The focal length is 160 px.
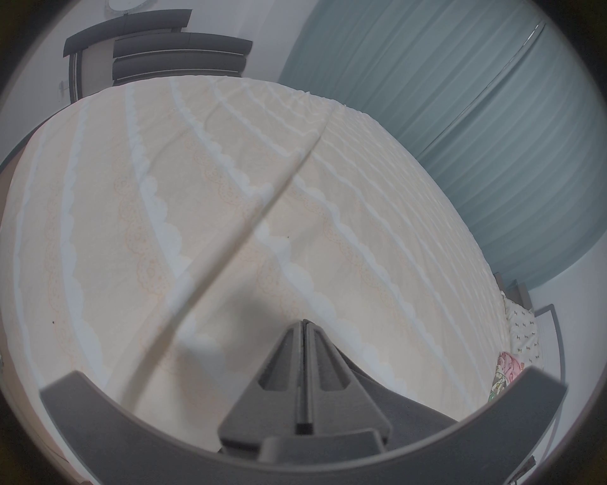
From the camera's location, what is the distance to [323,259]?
14.0 cm

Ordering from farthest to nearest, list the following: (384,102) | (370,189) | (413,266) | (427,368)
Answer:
1. (384,102)
2. (370,189)
3. (413,266)
4. (427,368)

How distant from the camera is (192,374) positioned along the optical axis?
0.064 metres

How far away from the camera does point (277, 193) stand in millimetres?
153

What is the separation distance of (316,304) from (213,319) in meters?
0.071

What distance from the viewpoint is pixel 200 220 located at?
0.107 m

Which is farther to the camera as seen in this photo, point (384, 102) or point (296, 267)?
point (384, 102)

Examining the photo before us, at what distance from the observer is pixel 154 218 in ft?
0.300

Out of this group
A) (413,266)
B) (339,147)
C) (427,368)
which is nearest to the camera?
(427,368)

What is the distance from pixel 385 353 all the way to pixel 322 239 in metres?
0.121

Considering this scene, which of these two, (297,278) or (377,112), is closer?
(297,278)

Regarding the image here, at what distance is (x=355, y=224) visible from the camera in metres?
0.182

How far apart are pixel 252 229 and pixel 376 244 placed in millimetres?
141

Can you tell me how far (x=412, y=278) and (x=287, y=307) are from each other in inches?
6.85

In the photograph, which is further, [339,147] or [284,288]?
[339,147]

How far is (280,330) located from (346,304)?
60 mm

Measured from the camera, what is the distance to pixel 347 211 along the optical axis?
189 mm

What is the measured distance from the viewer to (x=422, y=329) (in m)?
0.156

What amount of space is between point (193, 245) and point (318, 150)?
22.8 centimetres

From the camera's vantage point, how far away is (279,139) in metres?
0.213

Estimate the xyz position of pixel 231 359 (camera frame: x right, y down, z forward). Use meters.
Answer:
(-0.041, 0.067, 0.078)

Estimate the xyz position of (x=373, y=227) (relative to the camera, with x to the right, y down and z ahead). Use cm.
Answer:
(9.1, -1.9, 19.8)

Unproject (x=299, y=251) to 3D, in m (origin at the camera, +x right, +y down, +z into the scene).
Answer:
(-0.002, 0.007, 0.133)
